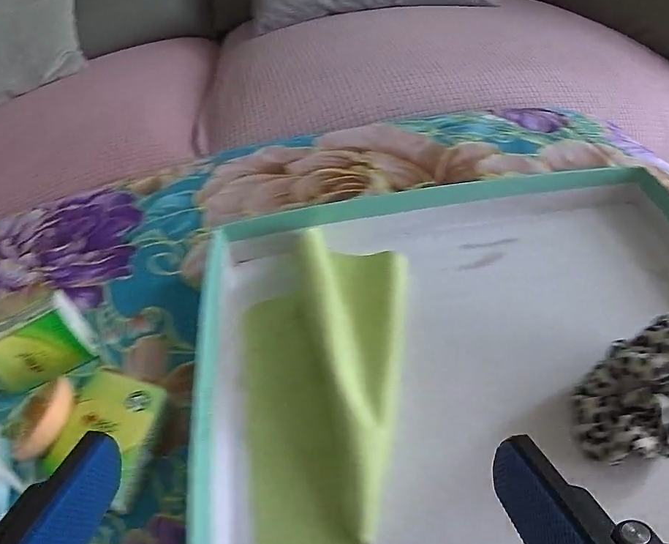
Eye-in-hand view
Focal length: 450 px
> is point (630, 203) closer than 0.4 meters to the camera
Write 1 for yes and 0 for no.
1
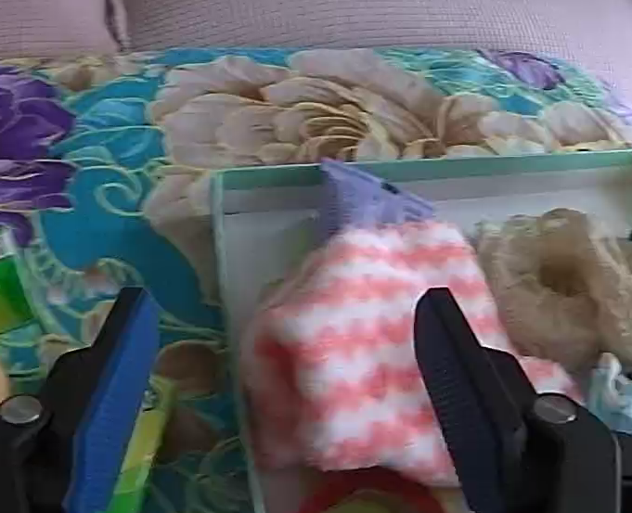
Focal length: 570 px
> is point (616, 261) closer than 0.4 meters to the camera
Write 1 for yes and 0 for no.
1
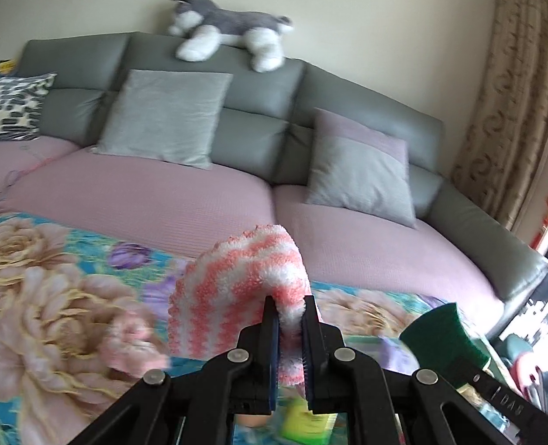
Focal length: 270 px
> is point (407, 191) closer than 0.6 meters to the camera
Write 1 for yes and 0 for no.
0
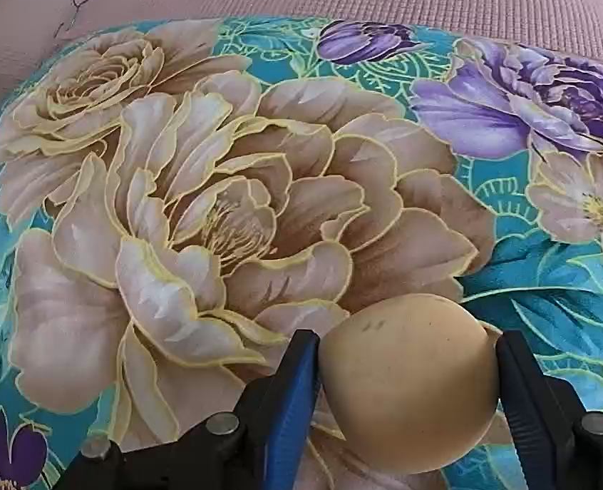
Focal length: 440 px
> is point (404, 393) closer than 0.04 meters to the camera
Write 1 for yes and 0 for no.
0
